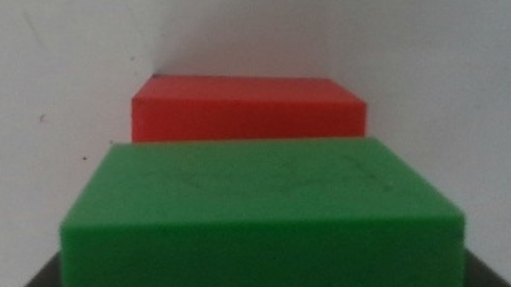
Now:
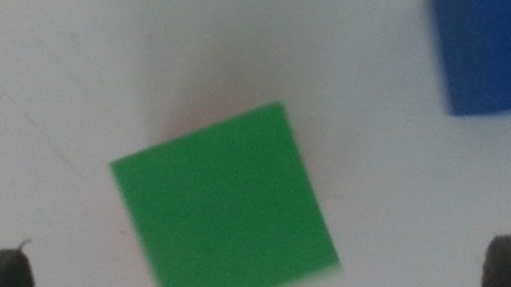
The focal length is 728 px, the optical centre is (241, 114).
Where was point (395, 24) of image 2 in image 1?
out of view
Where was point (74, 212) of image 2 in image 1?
[28, 108]
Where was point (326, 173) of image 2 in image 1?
hidden
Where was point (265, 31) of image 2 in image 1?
out of view
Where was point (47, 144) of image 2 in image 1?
[17, 1]
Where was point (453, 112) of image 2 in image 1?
out of view
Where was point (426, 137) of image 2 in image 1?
out of view
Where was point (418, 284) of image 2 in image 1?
out of view
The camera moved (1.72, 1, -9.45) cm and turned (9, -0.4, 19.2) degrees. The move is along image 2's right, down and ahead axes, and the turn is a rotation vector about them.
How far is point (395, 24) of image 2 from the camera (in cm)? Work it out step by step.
Same point in image 1: out of view, so can't triangulate
Depth: about 29.9 cm
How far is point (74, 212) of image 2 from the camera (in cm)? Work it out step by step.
Same point in image 1: (28, 108)
Lens distortion: small
With the camera's turn undone = (28, 108) rotated by (-9, 0.4, -19.2) degrees = (59, 292)
Parallax in y = 292 - 212 = 80 px
Pixels from centre = 292 - 114 = 178 px
Depth = (focal length * move down - pixels from centre * move ahead) / parallax = (728 * 1 - 178 * (-9.45)) / 80 = (728 - (-1682.1)) / 80 = 2410.1 / 80 = 30.1 cm
